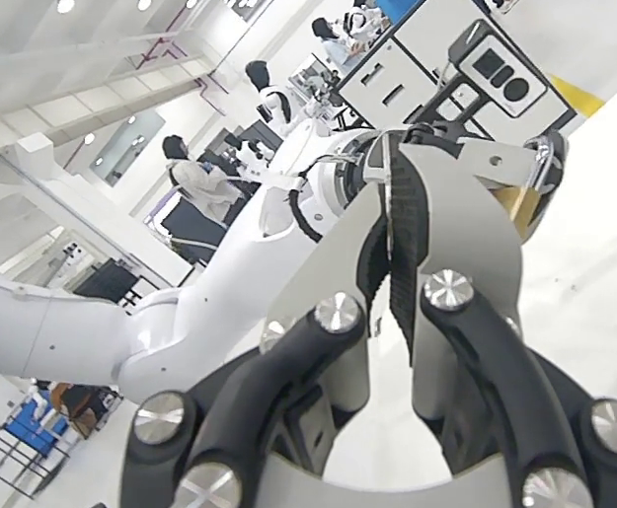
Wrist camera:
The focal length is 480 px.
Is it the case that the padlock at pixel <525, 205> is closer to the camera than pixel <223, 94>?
Yes.
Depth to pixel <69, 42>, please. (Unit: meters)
Approximately 5.283 m.
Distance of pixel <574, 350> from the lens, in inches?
Approximately 13.5 in.
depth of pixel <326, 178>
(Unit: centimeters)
Approximately 33.1 cm.
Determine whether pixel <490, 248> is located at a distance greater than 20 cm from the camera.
No.
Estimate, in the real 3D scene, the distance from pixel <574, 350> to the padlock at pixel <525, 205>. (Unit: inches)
Approximately 8.2 in.
